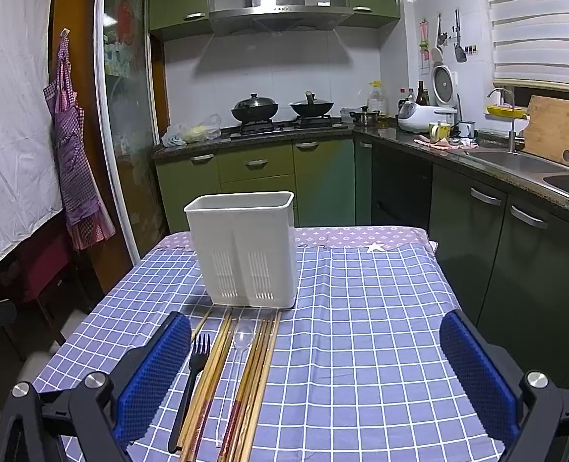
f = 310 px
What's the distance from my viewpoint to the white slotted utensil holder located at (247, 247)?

400 mm

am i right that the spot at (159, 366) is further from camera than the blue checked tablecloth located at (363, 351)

no

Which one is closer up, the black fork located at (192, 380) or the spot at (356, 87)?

the black fork located at (192, 380)

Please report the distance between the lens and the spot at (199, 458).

227 mm

